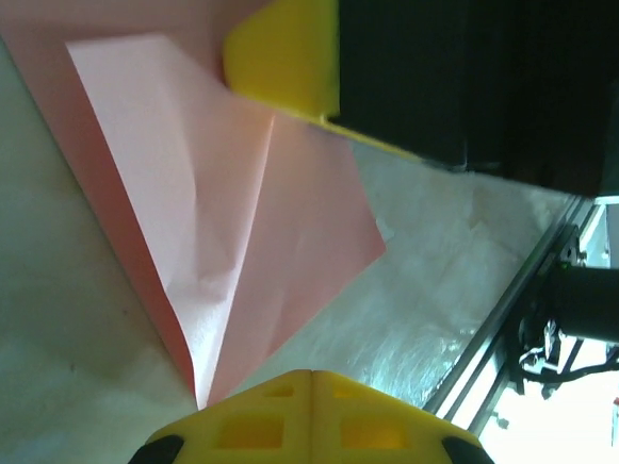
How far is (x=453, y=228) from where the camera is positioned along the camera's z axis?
23.9 cm

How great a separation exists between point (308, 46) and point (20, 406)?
10.3cm

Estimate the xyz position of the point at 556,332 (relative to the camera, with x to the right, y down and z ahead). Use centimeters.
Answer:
(20.9, 8.5, 34.9)

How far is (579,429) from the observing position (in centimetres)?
49.8

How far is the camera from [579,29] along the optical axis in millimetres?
89

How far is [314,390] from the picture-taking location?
80mm

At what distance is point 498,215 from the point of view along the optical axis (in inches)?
11.39

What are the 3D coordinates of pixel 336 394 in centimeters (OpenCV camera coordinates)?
(0.5, 3.1, 8.0)

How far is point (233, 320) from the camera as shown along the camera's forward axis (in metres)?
0.129

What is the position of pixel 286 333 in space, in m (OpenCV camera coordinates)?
(-0.008, 0.036, 0.146)

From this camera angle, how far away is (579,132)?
9.0 centimetres

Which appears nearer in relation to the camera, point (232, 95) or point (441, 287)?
point (232, 95)

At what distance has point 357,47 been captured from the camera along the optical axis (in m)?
0.098

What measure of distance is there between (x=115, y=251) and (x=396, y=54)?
0.082 meters

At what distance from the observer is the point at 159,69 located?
0.110 meters

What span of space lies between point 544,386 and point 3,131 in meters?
0.440

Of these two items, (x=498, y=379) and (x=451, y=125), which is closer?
(x=451, y=125)

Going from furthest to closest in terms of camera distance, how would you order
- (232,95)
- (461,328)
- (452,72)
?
(461,328) > (232,95) > (452,72)

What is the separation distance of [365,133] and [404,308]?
12.1 cm

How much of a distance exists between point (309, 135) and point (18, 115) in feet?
0.293

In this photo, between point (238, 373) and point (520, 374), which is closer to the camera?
point (238, 373)

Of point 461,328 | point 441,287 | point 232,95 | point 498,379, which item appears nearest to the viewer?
point 232,95

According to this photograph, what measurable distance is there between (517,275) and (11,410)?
32.6cm
